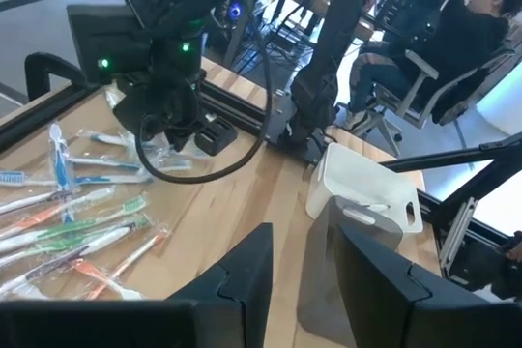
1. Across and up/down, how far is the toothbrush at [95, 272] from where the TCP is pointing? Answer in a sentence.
To point right at the toothbrush at [95, 272], I need to shift 22.2 centimeters left and 16.7 centimeters down.
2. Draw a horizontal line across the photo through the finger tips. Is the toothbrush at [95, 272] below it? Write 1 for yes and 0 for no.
1.
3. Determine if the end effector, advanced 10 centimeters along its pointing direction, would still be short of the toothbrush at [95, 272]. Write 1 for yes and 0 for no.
1
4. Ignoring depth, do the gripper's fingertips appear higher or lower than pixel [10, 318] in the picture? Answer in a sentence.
In the picture, the gripper's fingertips appear higher than pixel [10, 318].
